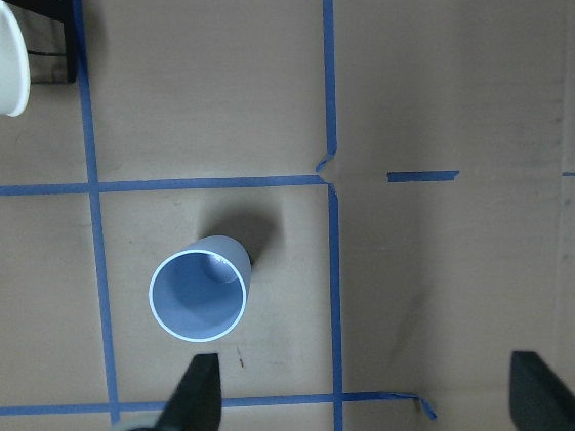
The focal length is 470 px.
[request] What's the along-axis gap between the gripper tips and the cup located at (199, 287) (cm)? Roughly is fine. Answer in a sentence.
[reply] The gripper's remaining advance to be level with the cup located at (199, 287) is 30 cm.
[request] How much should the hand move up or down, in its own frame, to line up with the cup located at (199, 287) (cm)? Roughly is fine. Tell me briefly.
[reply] Shift 7 cm down.
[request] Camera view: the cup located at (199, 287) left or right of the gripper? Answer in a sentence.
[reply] To line up with the cup located at (199, 287), the gripper must shift left.
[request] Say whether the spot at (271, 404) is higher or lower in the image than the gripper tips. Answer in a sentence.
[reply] The spot at (271, 404) is lower in the image.
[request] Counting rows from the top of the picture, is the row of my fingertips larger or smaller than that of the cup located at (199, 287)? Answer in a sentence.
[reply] The row number is larger for the fingertips.
